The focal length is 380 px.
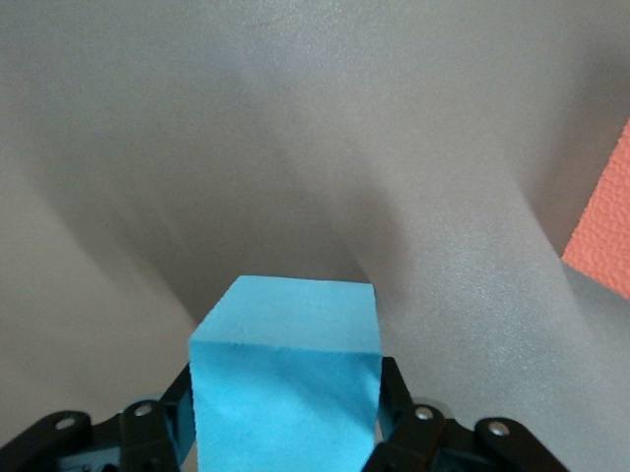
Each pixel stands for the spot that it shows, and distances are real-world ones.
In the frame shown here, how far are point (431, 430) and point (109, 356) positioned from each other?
16.6 centimetres

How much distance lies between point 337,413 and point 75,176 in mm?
152

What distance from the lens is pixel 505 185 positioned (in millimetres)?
154

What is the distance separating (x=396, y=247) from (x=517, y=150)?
0.061 meters

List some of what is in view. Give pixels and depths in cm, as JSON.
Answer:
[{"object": "light blue block", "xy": [284, 378], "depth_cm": 11.6}]

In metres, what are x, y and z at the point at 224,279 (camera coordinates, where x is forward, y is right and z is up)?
(0.177, -0.043, -0.018)

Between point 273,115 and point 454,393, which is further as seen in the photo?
point 454,393

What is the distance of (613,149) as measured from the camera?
0.481 feet

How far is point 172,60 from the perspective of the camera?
154 mm

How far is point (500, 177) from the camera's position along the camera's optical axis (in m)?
0.153

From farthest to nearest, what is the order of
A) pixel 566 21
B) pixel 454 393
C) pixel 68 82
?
pixel 454 393 > pixel 68 82 > pixel 566 21

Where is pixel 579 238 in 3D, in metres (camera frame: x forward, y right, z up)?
(0.150, 0.104, 0.001)

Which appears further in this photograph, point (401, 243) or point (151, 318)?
point (151, 318)

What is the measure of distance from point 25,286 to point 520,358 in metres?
0.242

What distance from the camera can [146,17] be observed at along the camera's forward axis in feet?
0.493

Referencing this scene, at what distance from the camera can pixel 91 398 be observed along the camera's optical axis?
0.669ft

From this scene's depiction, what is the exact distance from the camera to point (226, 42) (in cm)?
15.0

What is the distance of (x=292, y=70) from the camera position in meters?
0.150
